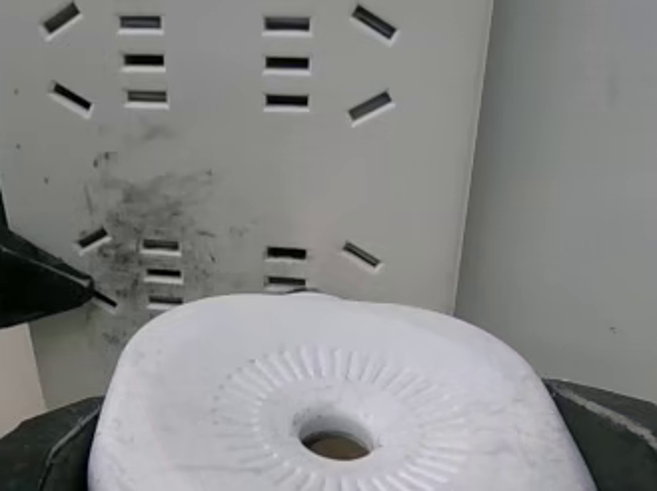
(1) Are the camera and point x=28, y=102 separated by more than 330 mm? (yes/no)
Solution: no
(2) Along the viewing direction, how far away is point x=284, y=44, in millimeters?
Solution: Point x=284, y=44 sits about 127 mm away.
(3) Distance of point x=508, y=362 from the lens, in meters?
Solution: Somewhere near 0.102 m.
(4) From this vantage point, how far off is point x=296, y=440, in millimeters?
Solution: It's about 85 mm away.
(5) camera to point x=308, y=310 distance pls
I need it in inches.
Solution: Maybe 4.3 in.
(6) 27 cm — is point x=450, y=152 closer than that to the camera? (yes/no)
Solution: yes
